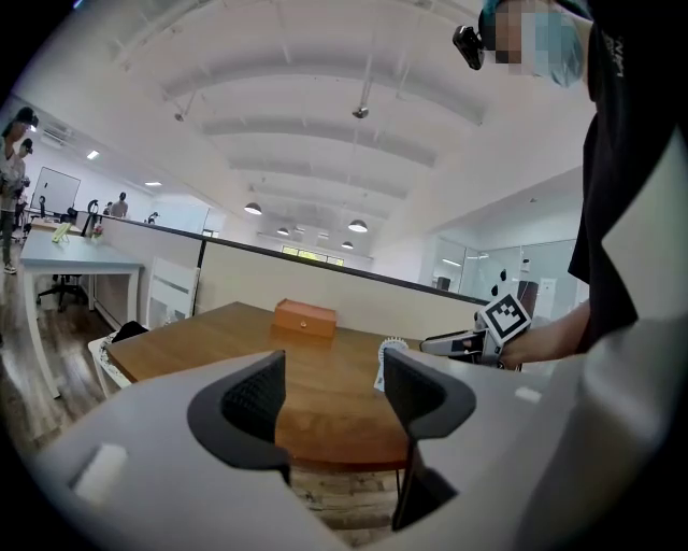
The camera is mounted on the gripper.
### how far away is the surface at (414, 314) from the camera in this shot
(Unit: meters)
0.78 meters

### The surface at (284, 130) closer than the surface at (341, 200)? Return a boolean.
True

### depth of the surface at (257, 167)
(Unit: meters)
3.84 meters

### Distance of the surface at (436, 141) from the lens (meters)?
2.34 meters

